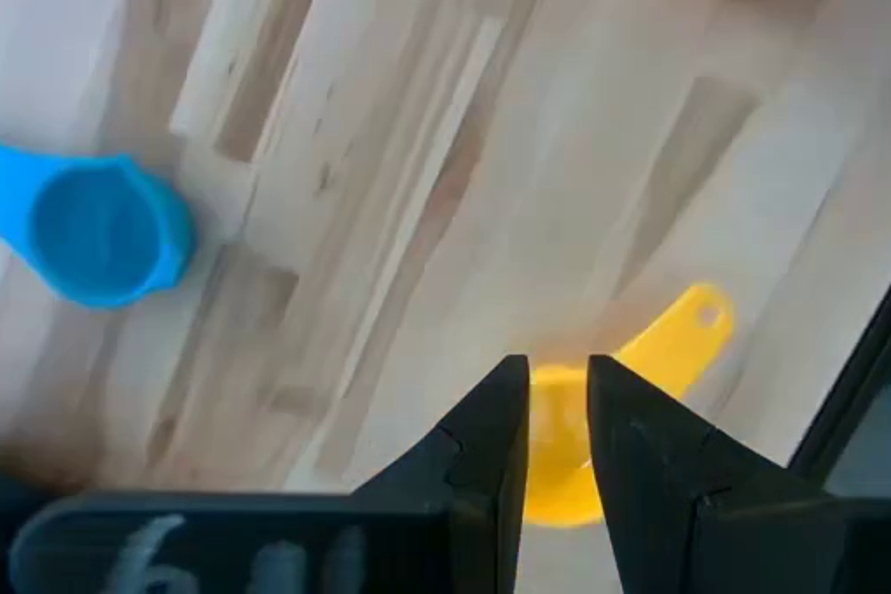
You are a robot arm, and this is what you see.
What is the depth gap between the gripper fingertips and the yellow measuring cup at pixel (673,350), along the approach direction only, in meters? About 0.132 meters.
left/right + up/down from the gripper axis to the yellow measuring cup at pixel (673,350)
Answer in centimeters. Right 6.1 centimeters; down 5.9 centimeters.
